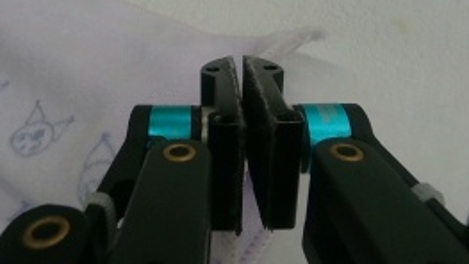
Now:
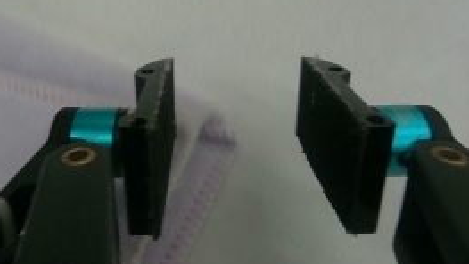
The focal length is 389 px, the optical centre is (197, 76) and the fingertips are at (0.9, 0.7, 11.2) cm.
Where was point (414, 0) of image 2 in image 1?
out of view
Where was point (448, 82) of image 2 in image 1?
out of view
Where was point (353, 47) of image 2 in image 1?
[425, 91]
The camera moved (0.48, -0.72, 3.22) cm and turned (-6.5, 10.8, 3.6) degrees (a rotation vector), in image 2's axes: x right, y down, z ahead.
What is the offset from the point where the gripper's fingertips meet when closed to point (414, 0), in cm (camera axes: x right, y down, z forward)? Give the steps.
Match in image 1: out of view, so can't triangulate
Depth ≈ 15.8 cm
Right of the camera = (x − centre x) × depth ÷ focal length = (414 − 197) × 15.8 ÷ 389 = 8.8 cm
Down from the camera = (y − centre y) × depth ÷ focal length = (0 − 76) × 15.8 ÷ 389 = -3.1 cm
From the fingertips = (right, down, depth) − fingertips = (8.8, -3.1, 15.8) − (0.9, 0.7, 11.2) = (7.9, -3.8, 4.6) cm
Would closing now pinch that exact spot? no
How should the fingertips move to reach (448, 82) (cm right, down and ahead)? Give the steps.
Match in image 1: out of view, so can't triangulate
Depth ≈ 13.9 cm
Right of the camera = (x − centre x) × depth ÷ focal length = (448 − 197) × 13.9 ÷ 389 = 9.0 cm
Down from the camera = (y − centre y) × depth ÷ focal length = (82 − 76) × 13.9 ÷ 389 = 0.2 cm
From the fingertips = (right, down, depth) − fingertips = (9.0, 0.2, 13.9) − (0.9, 0.7, 11.2) = (8.1, -0.5, 2.7) cm
Would closing now pinch that exact spot? no
